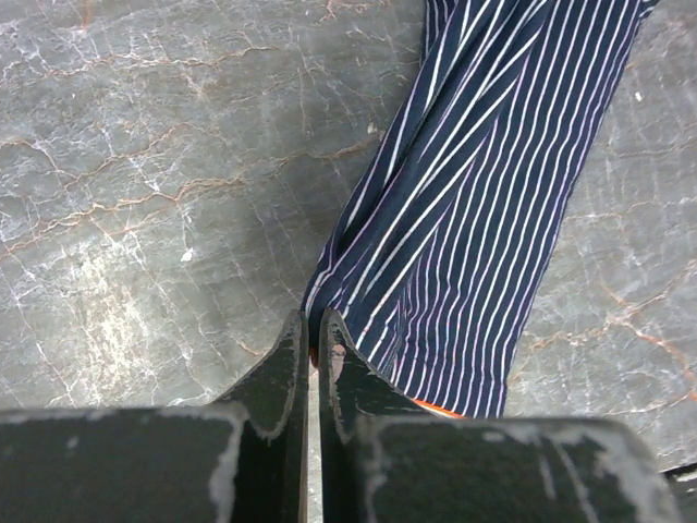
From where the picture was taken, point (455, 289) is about 22.7 centimetres away.
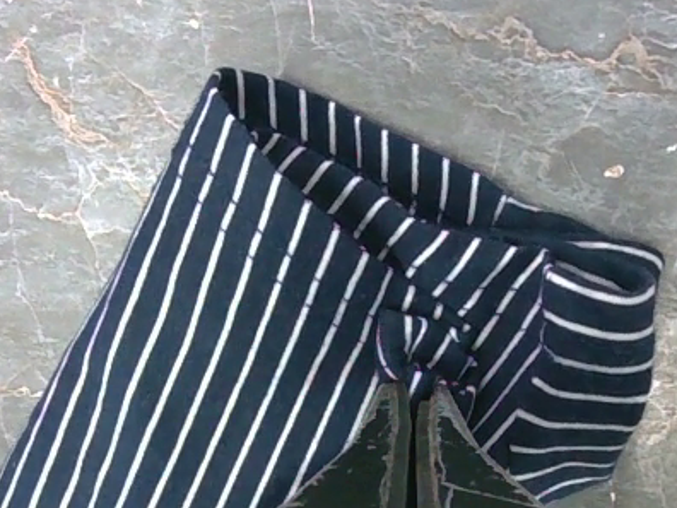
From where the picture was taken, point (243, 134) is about 16.1 centimetres away.
